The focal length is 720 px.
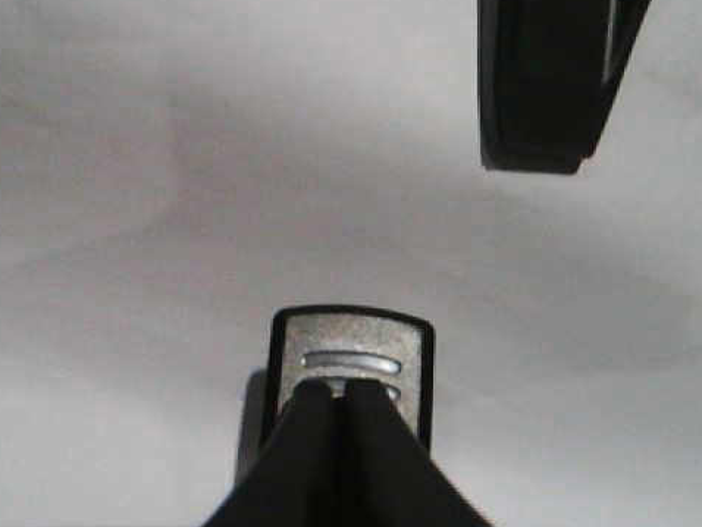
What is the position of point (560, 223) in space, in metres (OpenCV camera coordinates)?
(0.061, -0.012, 0.214)

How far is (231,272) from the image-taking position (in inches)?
7.89

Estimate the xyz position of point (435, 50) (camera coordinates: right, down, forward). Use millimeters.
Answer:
(27, -69, 234)

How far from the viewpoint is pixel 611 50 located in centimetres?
18.6

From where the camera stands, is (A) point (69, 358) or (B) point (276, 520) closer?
(B) point (276, 520)

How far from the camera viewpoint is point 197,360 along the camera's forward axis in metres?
0.189

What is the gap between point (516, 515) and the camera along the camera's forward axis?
17.8 cm

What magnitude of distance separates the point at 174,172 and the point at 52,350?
5.9cm

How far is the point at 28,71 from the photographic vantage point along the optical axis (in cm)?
20.9

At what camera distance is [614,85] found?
0.191m

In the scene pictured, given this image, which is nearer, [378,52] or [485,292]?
[485,292]

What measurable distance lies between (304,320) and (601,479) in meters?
0.095

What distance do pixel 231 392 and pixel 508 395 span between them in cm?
7.2

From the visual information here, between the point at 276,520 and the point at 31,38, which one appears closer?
the point at 276,520

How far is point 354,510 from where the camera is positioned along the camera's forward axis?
0.095 metres

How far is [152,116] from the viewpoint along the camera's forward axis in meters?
0.213

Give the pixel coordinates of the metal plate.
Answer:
(351,350)
